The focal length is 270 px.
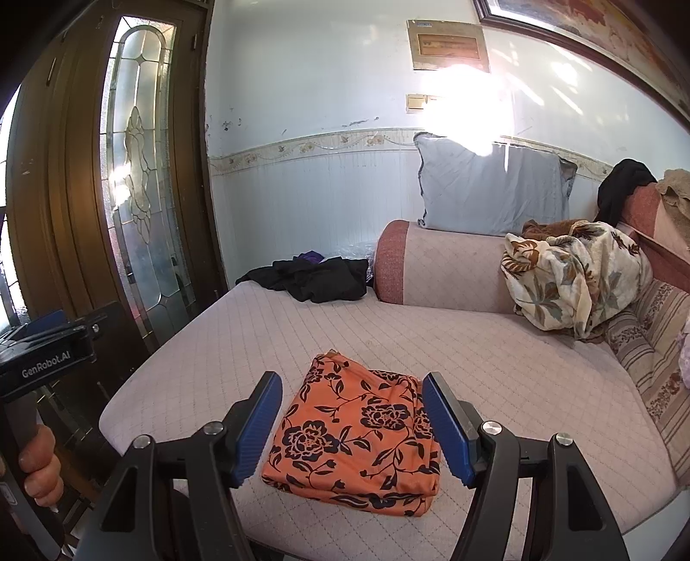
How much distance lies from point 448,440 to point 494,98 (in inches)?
46.27

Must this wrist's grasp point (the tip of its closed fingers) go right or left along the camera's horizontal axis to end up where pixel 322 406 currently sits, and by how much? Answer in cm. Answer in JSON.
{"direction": "left", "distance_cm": 4.5}

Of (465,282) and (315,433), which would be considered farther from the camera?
(465,282)

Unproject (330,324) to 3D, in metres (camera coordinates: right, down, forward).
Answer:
(-0.056, 0.058, 0.725)

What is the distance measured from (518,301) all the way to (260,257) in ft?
3.854

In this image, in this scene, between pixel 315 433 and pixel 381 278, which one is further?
pixel 381 278

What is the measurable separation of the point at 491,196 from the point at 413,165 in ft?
1.072

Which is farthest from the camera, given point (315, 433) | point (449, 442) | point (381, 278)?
point (381, 278)

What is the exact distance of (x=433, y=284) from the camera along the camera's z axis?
80.6 cm

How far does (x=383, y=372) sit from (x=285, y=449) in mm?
231

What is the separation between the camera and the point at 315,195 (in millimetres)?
1084

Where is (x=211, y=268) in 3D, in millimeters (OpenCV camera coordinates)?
(-710, -176, 1208)

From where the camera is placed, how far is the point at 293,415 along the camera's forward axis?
370mm

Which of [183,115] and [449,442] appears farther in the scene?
[183,115]

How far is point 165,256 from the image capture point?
927 millimetres

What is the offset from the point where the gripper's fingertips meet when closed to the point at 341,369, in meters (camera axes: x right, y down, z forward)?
(-0.019, 0.084, 0.345)

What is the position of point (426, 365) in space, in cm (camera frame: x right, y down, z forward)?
(16.5, 13.6, 55.7)

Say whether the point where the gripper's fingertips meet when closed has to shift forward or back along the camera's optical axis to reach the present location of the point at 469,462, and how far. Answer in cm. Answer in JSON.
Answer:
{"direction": "back", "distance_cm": 6.4}

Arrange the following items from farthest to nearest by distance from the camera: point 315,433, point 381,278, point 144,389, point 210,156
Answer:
1. point 210,156
2. point 381,278
3. point 144,389
4. point 315,433

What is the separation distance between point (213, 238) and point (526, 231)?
135.6cm

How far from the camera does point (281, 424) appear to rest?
36.1 centimetres

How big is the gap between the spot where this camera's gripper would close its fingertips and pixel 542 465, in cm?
9.6

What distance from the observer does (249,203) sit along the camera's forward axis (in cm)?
117.8

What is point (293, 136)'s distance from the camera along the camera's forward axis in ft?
3.220

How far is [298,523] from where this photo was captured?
0.865 feet

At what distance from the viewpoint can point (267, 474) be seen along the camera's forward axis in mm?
284

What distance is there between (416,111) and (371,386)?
3.248 feet
